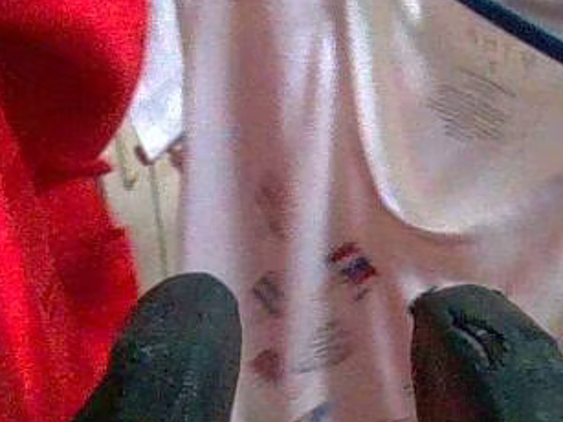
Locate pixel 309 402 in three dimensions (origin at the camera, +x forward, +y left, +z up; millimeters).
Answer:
(470, -17, -122)

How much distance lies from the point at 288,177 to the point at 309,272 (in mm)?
59

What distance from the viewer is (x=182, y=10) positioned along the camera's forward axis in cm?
39.5

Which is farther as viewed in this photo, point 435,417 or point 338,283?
point 338,283

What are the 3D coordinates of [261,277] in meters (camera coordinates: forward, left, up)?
(0.444, 0.012, -0.040)

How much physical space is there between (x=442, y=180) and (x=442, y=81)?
0.158ft

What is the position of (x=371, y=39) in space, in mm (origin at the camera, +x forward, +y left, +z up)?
(367, -43, 82)

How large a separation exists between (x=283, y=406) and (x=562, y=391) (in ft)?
1.372

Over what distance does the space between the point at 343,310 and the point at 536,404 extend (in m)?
0.361

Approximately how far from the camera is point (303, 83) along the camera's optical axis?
0.367 meters

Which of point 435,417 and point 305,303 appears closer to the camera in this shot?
point 435,417

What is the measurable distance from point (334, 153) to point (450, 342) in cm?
30.2

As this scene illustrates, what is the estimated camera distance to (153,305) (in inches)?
3.39

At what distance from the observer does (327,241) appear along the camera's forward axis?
408mm

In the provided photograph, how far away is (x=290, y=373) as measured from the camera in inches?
17.99

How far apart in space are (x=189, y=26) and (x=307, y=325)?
17.9 cm

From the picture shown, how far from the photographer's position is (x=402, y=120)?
1.255 feet

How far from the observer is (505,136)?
35.7cm

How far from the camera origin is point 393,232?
0.378 metres

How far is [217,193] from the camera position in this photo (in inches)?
16.97
